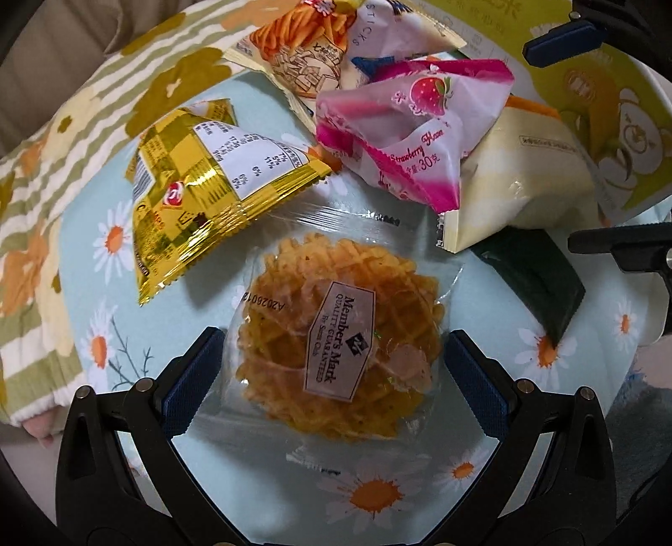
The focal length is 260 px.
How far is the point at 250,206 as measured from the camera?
0.296ft

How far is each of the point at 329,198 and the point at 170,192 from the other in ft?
0.25

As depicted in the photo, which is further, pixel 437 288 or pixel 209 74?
pixel 209 74

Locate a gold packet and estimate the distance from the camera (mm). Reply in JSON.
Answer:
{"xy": [201, 189], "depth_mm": 84}

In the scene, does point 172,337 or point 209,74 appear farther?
point 209,74

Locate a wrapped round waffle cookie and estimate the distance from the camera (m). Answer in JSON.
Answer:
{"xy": [336, 332], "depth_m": 0.090}

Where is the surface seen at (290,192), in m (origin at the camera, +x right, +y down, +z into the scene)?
(-0.018, -0.025, 0.094)

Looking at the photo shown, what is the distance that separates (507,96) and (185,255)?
15.6 centimetres

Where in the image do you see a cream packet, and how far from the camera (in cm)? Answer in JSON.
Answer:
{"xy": [516, 189], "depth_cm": 9.0}

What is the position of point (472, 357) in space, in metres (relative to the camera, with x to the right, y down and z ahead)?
(0.051, 0.038, 0.083)

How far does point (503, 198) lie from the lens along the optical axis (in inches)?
3.66

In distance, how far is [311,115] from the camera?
0.421 feet

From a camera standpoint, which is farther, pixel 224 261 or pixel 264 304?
pixel 224 261

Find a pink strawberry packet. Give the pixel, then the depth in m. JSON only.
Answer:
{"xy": [403, 126], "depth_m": 0.076}

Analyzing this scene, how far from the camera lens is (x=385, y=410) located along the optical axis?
3.36 inches

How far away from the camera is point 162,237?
81 mm

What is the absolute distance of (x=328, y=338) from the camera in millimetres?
89

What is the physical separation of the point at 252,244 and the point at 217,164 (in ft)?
0.15

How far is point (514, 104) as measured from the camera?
0.09 metres

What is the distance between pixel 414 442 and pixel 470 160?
13.8 cm

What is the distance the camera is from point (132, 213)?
0.277 ft
